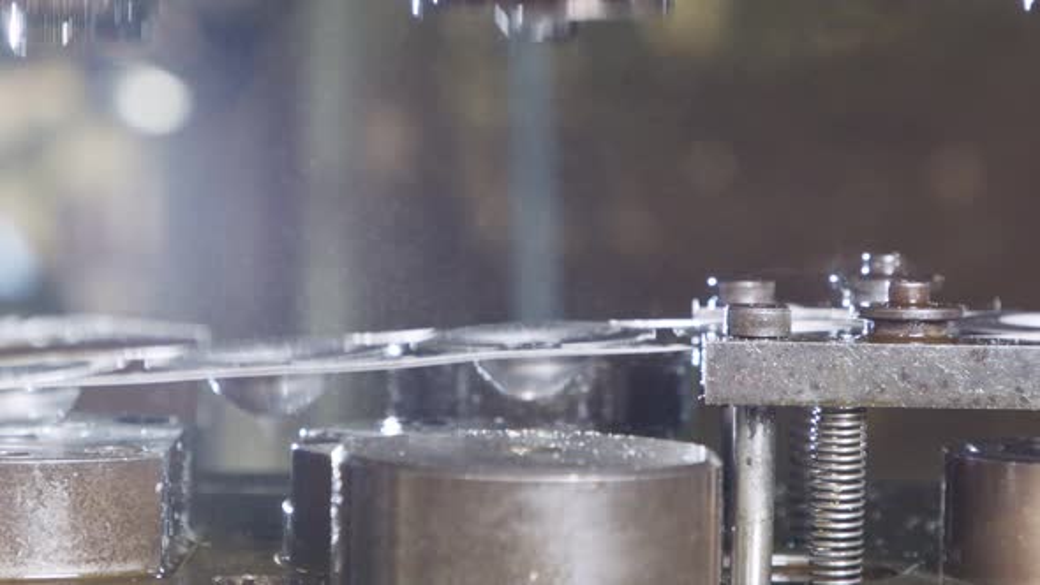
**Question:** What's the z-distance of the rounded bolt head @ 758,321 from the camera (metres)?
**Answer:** I'd say 0.58 m.

